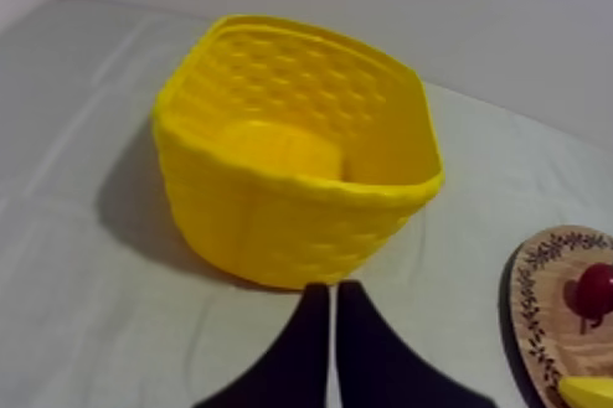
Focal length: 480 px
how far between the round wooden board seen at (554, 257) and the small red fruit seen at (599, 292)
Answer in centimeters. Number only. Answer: 7.2
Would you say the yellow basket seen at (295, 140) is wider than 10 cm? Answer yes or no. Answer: Yes
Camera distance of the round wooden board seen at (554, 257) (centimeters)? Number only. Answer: 46.4
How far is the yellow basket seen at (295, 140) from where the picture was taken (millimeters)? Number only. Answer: 490
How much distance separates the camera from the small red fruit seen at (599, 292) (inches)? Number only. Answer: 15.8
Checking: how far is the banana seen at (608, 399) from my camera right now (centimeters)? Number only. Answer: 30.1
